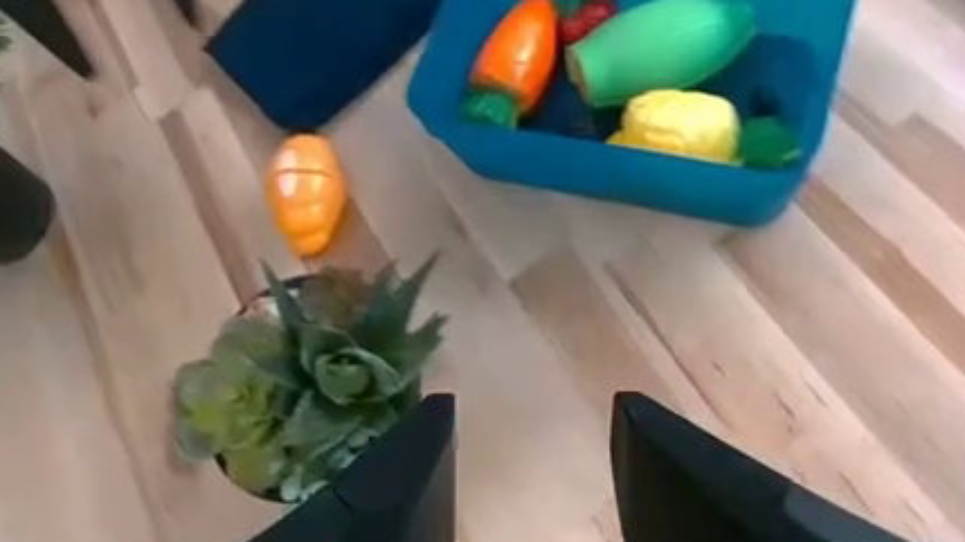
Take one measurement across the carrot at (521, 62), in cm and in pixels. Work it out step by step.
Actual span ≈ 3.8 cm
Edge pixels: (484, 44), (548, 76)
Span in pixels = √((548 - 484)² + (76 - 44)²) = 72 px
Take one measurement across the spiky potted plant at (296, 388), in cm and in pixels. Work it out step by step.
Actual span ≈ 11.0 cm
Edge pixels: (227, 472), (393, 271)
Span in pixels = √((393 - 227)² + (472 - 271)²) = 261 px
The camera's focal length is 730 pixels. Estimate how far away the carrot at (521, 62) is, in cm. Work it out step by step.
Distance = focal length × actual span / span in pixels = 730 × 3.8 / 72 = 38.5 cm
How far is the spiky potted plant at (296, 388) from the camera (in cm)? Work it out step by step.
Distance = focal length × actual span / span in pixels = 730 × 11.0 / 261 = 30.8 cm
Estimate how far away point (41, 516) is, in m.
0.409
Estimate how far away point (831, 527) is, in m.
0.065
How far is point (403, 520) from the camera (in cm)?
6.8
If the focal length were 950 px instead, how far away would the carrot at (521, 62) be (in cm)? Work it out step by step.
Distance = focal length × actual span / span in pixels = 950 × 3.8 / 72 = 50.1 cm
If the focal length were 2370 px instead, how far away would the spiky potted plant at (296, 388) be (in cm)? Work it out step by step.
Distance = focal length × actual span / span in pixels = 2370 × 11.0 / 261 = 99.9 cm
